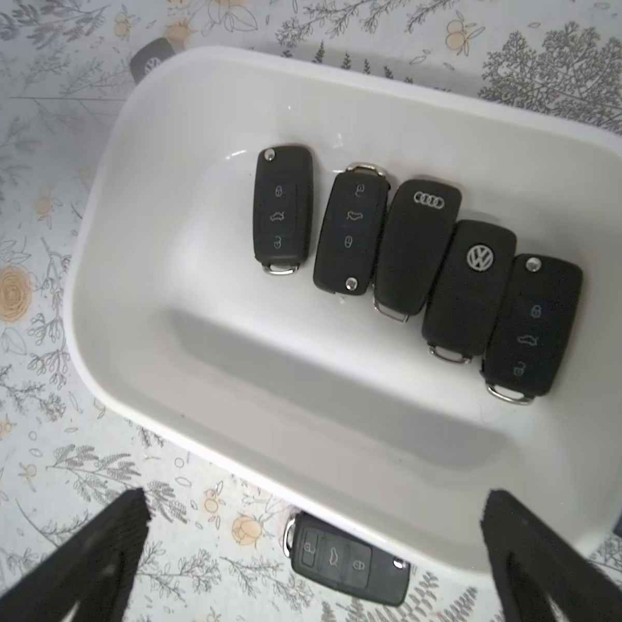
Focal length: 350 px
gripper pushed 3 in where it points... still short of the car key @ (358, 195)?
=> yes
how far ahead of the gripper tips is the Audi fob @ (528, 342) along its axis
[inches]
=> Close to 3.2 in.
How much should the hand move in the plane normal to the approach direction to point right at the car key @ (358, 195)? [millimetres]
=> It's 23 mm right and 56 mm up.
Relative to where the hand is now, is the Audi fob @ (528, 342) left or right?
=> It's right for the Audi fob @ (528, 342).
